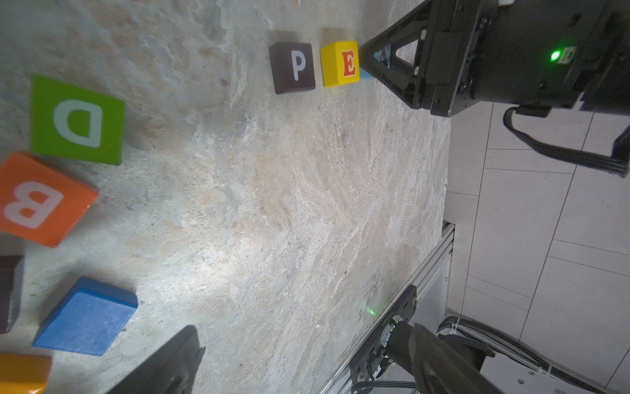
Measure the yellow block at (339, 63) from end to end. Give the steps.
Physical size ≈ 3.2 cm
Opposite edges: (322, 65), (358, 61)
Size in pixels = √((358 - 322)² + (65 - 61)²) = 36 px
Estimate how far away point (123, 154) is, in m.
0.118
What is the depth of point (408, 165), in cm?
33.4
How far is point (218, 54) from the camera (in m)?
0.138
